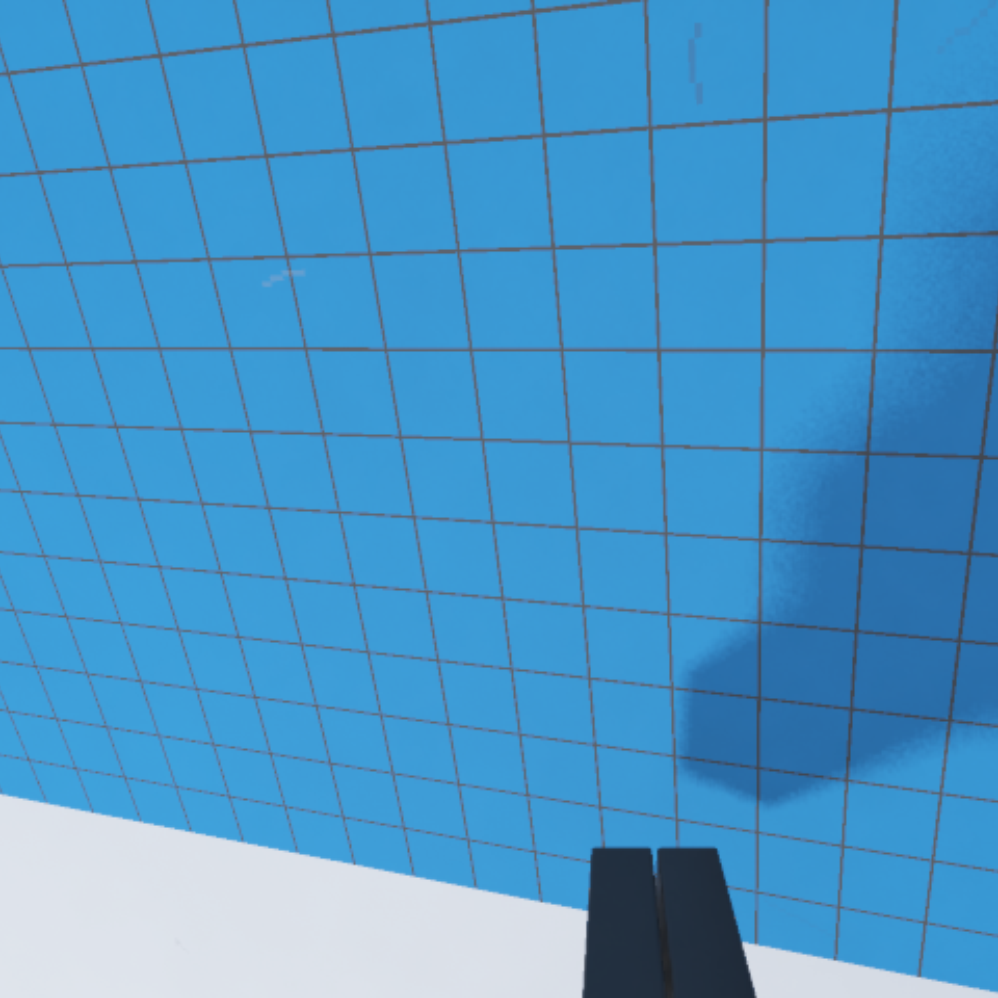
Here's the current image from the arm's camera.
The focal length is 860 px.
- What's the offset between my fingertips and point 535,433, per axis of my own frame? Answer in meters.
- left by 0.014 m / up by 0.053 m / forward by 0.024 m
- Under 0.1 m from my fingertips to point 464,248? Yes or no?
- yes
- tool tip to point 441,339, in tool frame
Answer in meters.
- left by 0.026 m / up by 0.064 m / forward by 0.027 m
